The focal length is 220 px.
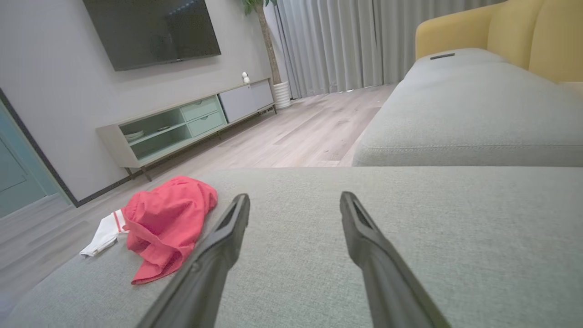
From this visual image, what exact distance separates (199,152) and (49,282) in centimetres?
210.3

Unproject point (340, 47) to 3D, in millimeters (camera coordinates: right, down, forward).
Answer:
(736, -2037, 3349)

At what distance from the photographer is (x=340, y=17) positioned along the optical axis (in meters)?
3.16

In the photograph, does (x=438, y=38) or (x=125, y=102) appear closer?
(x=125, y=102)

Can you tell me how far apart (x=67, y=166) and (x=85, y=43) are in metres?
0.98

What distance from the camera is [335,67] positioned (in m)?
3.52

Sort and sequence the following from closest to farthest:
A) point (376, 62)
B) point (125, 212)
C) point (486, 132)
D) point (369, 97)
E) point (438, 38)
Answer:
point (125, 212)
point (486, 132)
point (438, 38)
point (369, 97)
point (376, 62)

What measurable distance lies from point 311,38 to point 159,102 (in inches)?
99.41

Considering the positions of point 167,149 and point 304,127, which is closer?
point 167,149

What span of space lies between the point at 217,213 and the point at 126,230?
0.16 meters

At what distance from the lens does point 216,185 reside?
486 mm

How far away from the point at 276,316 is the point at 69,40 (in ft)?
8.12

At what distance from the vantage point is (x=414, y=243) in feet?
0.70

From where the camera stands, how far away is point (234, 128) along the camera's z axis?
2960 millimetres

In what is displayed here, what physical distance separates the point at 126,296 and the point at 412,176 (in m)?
0.41

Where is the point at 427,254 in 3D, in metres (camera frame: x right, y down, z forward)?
(0.121, 0.064, 0.199)

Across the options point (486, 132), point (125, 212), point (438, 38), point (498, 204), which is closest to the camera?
point (498, 204)

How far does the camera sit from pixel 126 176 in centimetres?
199.9

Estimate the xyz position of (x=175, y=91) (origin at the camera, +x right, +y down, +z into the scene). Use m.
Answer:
(-1.212, -0.945, 2.307)

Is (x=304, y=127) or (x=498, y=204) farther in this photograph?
(x=304, y=127)

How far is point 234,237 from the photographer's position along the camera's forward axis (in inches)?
3.28

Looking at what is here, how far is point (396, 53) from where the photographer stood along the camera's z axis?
3068 mm

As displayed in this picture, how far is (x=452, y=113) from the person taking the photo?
1.816ft
